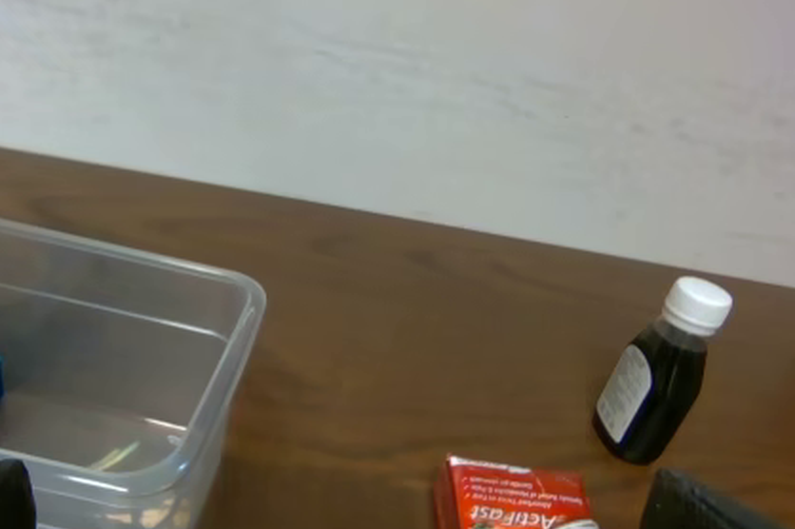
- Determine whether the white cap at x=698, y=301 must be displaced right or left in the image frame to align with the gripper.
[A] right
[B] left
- [B] left
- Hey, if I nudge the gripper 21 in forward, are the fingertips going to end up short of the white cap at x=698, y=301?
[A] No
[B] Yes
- [A] No
